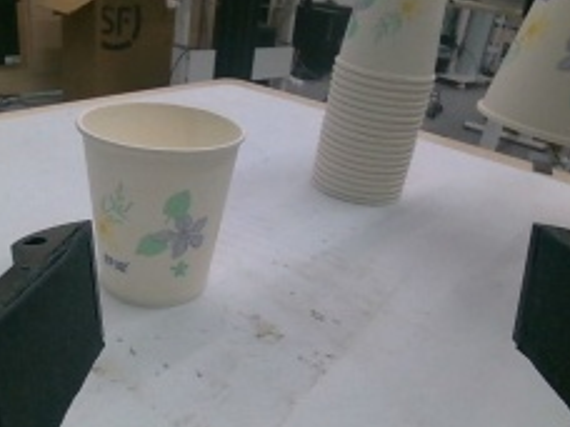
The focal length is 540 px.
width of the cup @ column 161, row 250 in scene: 57 mm
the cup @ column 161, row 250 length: 100 mm
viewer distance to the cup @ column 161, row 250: 238 mm
